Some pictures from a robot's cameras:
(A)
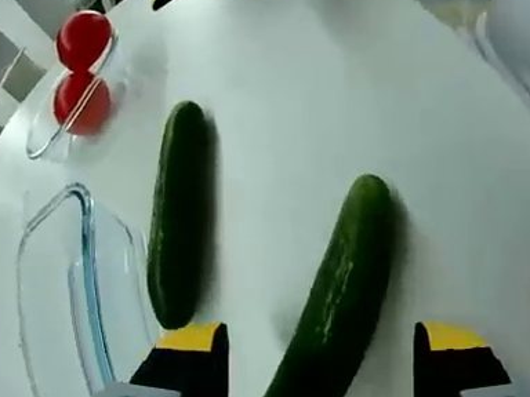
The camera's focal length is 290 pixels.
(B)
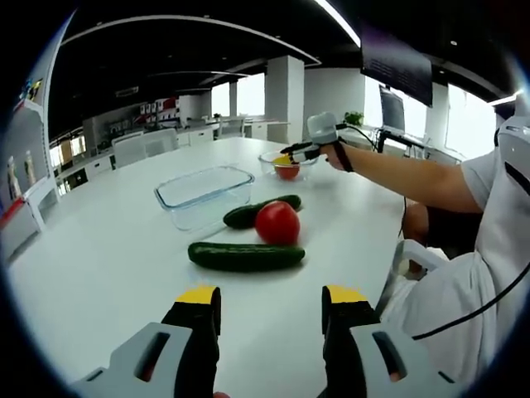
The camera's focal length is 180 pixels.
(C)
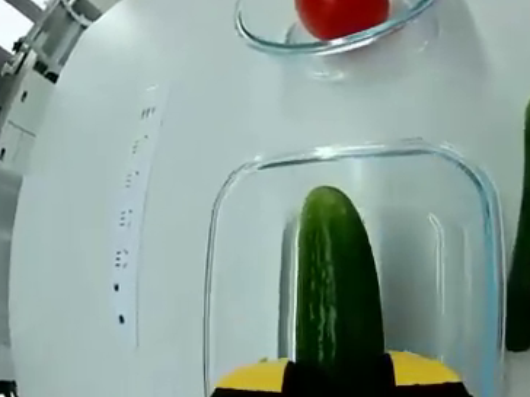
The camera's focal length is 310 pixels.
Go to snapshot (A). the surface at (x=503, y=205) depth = 0.121 m.
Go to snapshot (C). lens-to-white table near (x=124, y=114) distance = 0.384 m.
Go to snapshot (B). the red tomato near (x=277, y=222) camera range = 0.238 m.
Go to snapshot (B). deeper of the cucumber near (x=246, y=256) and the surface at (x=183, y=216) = The surface at (x=183, y=216).
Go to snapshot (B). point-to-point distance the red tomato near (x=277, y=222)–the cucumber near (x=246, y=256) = 0.063 m.
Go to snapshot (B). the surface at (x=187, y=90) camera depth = 5.253 m.
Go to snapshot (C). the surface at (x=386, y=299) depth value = 0.168 m.
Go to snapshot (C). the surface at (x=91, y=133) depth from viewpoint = 0.431 m.
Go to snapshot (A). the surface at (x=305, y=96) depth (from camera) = 0.197 m.
